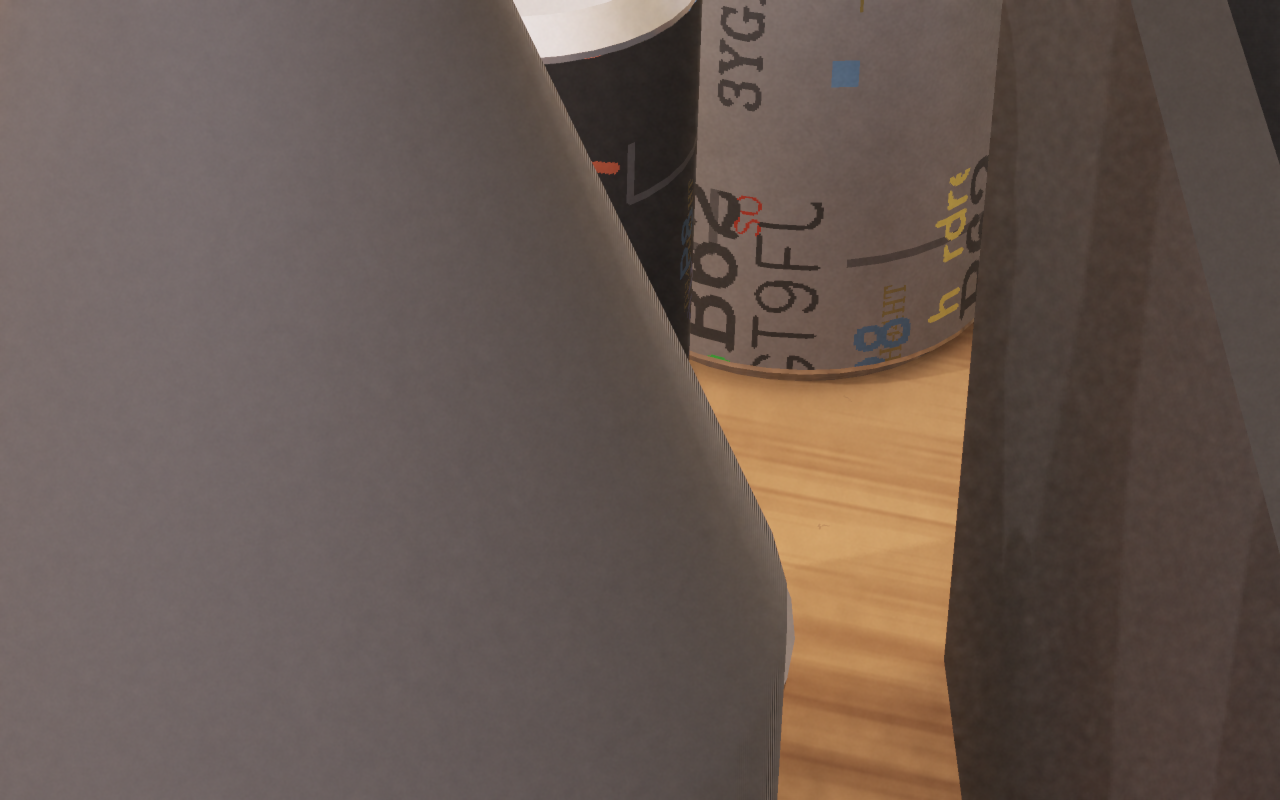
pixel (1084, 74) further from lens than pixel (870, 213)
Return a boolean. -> False
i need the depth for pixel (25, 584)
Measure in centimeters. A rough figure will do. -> 23
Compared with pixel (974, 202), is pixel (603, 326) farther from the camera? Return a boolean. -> False
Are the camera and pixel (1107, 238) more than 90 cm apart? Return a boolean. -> False
